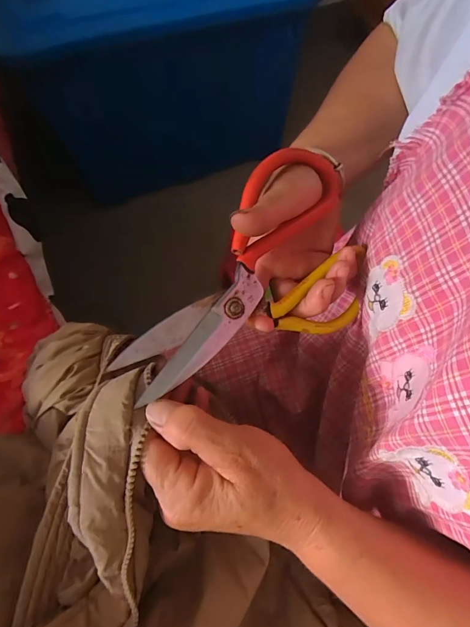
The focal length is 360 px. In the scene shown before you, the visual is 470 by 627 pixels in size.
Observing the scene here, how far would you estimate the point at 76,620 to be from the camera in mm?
219

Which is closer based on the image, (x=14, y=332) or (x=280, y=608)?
(x=280, y=608)

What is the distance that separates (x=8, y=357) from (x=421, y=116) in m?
0.455

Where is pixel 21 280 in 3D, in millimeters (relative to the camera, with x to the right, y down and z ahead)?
(-251, -39, 458)

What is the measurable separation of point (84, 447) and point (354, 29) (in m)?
1.549

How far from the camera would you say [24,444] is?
314mm

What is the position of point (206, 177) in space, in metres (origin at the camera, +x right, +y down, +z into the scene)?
(-0.085, -0.458, 1.238)

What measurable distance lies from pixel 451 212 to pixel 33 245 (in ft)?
1.751

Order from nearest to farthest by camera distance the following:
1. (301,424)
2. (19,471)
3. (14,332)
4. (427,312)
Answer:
(427,312)
(19,471)
(301,424)
(14,332)

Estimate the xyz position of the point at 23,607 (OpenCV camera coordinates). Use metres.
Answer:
(-0.121, 0.172, 0.221)

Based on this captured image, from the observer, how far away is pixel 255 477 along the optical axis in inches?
7.60

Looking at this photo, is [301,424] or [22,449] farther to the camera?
[301,424]

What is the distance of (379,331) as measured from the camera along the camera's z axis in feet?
0.799

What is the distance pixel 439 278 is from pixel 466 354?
0.179ft

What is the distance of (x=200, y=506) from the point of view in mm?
190

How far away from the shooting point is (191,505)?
189mm

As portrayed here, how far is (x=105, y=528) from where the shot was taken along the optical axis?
194 mm

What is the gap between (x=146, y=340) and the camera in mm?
214

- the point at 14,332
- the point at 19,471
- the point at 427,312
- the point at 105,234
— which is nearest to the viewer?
the point at 427,312

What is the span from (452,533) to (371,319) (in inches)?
5.63

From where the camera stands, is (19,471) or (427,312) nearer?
(427,312)

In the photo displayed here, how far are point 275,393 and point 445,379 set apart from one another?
0.228 metres

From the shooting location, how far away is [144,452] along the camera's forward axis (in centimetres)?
19.8
